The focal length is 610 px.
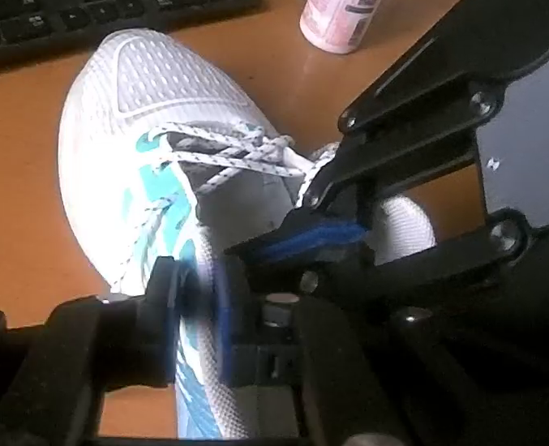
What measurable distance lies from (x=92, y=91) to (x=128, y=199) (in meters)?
0.069

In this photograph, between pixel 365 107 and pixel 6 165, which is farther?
pixel 6 165

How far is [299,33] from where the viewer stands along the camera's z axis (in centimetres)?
40.3

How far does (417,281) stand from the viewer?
0.482 feet

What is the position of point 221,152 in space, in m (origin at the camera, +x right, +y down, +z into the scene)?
(-0.020, -0.027, 0.233)

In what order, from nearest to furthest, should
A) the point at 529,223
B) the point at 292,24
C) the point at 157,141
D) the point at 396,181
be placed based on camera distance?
the point at 529,223
the point at 396,181
the point at 157,141
the point at 292,24

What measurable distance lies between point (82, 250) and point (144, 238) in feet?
0.271

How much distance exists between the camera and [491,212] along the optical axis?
0.139m

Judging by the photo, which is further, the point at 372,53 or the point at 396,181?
the point at 372,53

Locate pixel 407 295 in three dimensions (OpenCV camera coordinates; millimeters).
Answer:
(34, 19, 150)

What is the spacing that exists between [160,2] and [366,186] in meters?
0.230

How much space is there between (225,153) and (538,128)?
0.417 ft

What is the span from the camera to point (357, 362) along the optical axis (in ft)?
0.283

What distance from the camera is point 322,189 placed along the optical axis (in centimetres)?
18.8

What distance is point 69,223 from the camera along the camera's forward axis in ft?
0.862

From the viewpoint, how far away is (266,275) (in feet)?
0.641

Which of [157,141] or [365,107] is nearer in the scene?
[365,107]

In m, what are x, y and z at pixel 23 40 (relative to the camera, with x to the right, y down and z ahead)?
(-0.139, -0.099, 0.305)

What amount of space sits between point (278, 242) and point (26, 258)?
13.2 cm

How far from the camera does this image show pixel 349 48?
0.398m

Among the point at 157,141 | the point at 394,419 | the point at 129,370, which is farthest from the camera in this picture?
the point at 157,141

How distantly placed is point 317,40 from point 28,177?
213mm

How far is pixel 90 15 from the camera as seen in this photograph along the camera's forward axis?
0.329 meters
